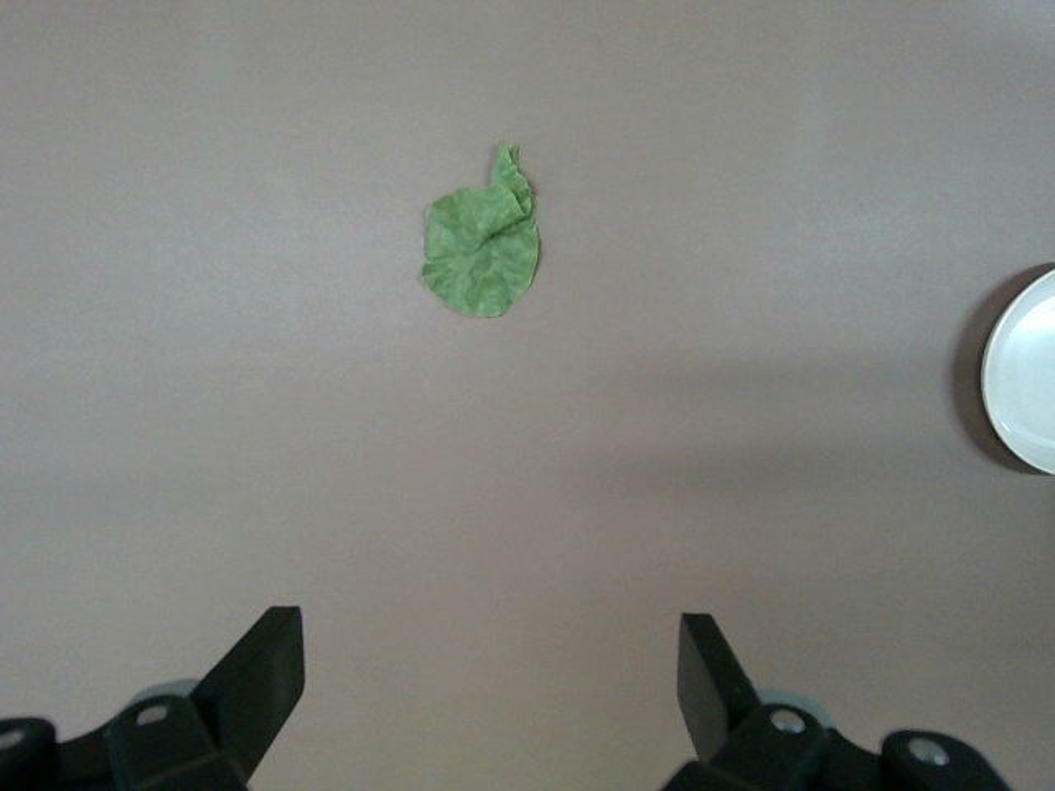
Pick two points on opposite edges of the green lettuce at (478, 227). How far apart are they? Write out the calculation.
Physical size ≈ 10.1 cm
Edge pixels: (424, 224), (537, 232)
Apparent size = √((537 - 424)² + (232 - 224)²) = 113 px
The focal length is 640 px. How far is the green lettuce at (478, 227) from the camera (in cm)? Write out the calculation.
Distance = focal length · physical size / apparent size = 640 · 10.1 / 113 = 57.2 cm
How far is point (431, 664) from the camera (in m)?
0.630
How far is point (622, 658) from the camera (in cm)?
62.8
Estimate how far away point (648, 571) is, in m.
0.615
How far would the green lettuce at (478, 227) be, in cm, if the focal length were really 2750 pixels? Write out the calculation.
Distance = focal length · physical size / apparent size = 2750 · 10.1 / 113 = 245.8 cm
